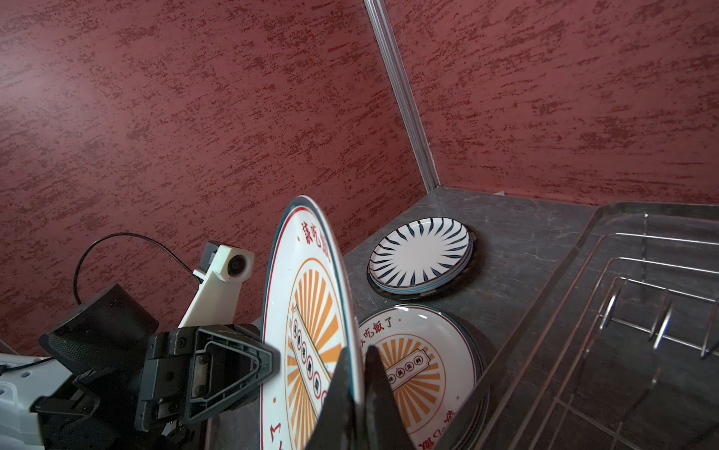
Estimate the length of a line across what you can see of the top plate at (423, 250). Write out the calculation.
Real span ≈ 20.3 cm
Edge pixels: (369, 272), (469, 234)
Apparent span = √((469 − 369)² + (272 − 234)²) = 107 px
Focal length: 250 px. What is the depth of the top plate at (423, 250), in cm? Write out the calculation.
Distance = focal length × real span / apparent span = 250 × 20.3 / 107 = 47.4 cm
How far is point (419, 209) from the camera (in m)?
0.721
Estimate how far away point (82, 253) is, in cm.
50.3
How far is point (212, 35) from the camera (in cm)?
52.7
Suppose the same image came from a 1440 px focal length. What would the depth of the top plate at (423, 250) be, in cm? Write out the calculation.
Distance = focal length × real span / apparent span = 1440 × 20.3 / 107 = 273.2 cm
